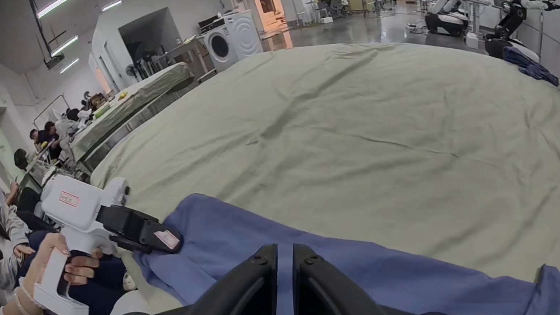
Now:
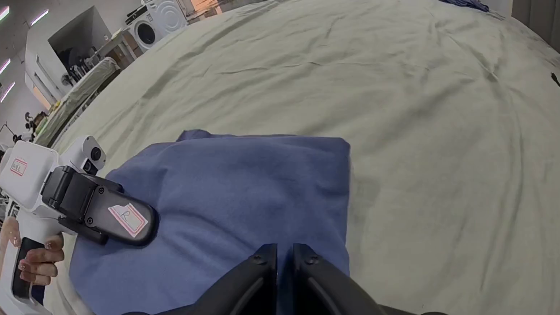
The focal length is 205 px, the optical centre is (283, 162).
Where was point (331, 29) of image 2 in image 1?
[452, 108]
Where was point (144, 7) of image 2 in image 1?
[221, 20]
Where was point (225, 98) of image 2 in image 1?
[380, 173]
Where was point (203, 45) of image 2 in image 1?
[317, 88]
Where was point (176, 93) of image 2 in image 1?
[307, 144]
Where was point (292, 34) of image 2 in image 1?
[418, 105]
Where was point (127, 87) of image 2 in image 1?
[222, 108]
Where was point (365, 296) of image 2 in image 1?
on the gripper
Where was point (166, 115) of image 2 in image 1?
[305, 171]
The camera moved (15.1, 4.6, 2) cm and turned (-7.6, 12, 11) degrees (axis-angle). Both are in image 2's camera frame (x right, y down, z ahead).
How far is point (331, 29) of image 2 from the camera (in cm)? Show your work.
In image 1: (452, 108)
Lens distortion: too large to triangulate
Depth: about 34.0 cm
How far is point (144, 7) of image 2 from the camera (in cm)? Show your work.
In image 1: (221, 20)
Lens distortion: too large to triangulate
Depth: about 167.5 cm
